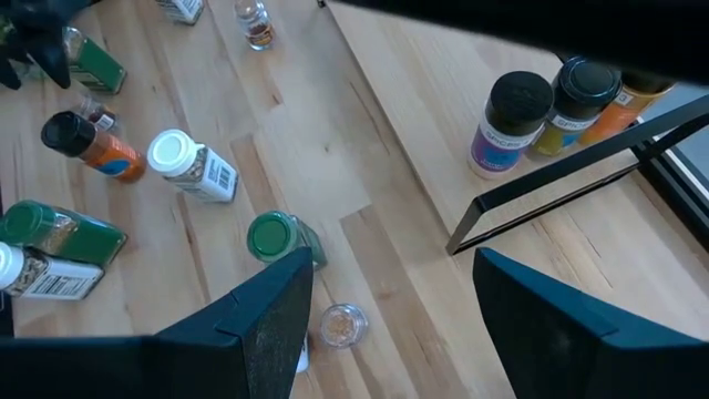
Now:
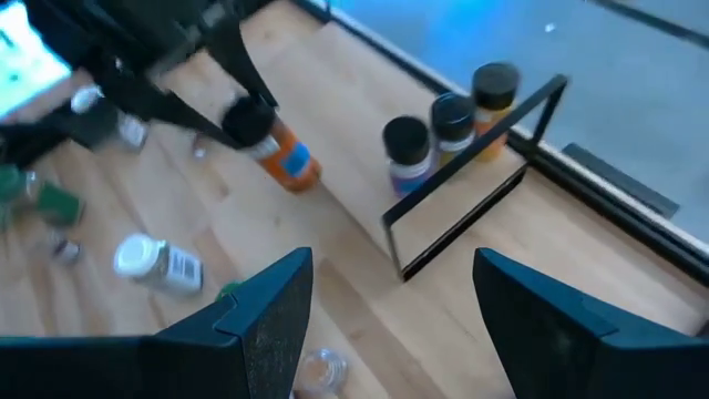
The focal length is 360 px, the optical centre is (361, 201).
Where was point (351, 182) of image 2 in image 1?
[422, 128]
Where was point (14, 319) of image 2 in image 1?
[47, 178]
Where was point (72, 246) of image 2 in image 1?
[107, 118]
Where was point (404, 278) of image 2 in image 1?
[454, 252]
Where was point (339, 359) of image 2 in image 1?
[362, 318]
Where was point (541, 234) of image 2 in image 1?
[621, 247]
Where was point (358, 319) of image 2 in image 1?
[390, 279]
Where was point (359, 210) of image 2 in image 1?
[424, 163]
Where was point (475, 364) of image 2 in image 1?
hidden
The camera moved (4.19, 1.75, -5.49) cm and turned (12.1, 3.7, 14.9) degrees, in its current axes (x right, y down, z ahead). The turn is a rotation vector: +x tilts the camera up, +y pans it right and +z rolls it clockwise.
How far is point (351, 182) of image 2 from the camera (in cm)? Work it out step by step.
In image 1: (422, 128)
Lens distortion: small
With the camera's turn undone = (422, 128) rotated by (-12.1, -3.7, -14.9) degrees = (387, 195)
Parallax in x = 387 − 351 = 36 px
Pixels from centre = 387 − 361 = 26 px
Depth = (focal length × move right − pixels from centre × move ahead) / parallax = (360 × 4.19 − 26 × (-5.49)) / 36 = (1508.4 − (-142.74)) / 36 = 1651.14 / 36 = 45.9 cm
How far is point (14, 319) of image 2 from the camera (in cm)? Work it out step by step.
In image 1: (47, 178)
Lens distortion: small
With the camera's turn undone = (47, 178) rotated by (-12.1, -3.7, -14.9) degrees = (7, 348)
Parallax in y = 348 − 319 = 29 px
Pixels from centre = 348 − 201 = 147 px
Depth = (focal length × move down − pixels from centre × move ahead) / parallax = (360 × 1.75 − 147 × (-5.49)) / 29 = (630 − (-807.03)) / 29 = 1437.03 / 29 = 49.6 cm
